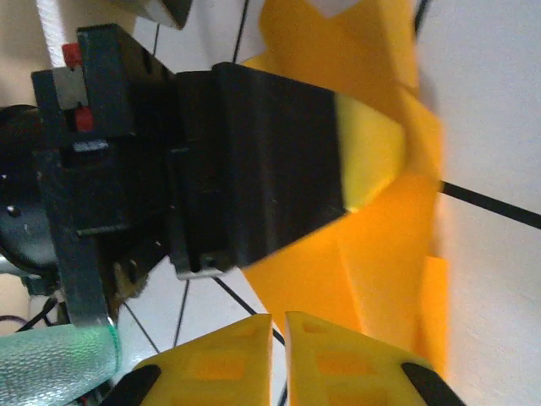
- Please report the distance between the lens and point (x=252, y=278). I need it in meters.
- 0.182 meters
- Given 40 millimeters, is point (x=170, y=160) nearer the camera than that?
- no
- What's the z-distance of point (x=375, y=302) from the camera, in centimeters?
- 13.4 centimeters
